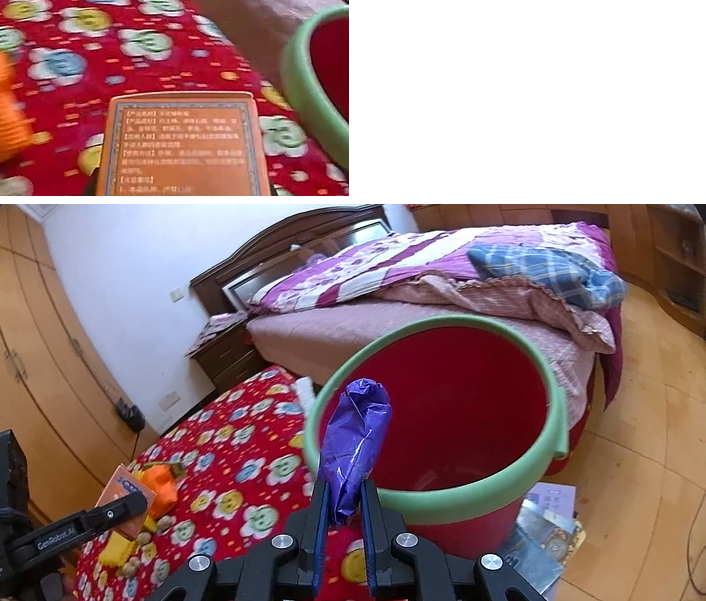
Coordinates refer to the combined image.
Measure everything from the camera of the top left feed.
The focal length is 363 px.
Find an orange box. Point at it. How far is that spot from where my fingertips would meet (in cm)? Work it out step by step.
Where the fingertips would meet: at (184, 179), depth: about 13.1 cm
Orange box: at (184, 176), depth: about 9.1 cm
Ahead = object depth - fingertip depth = 9.1 - 13.1 = -4.0 cm
Right of the fingertips: about 0.0 cm
Down from the fingertips: about -1.1 cm
Total distance = sqrt(ahead^2 + right^2 + down^2) = sqrt((-4.0)^2 + 0.0^2 + (-1.1)^2) = 4.1 cm
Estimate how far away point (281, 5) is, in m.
0.66
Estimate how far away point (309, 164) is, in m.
0.24
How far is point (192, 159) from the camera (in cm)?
9.4
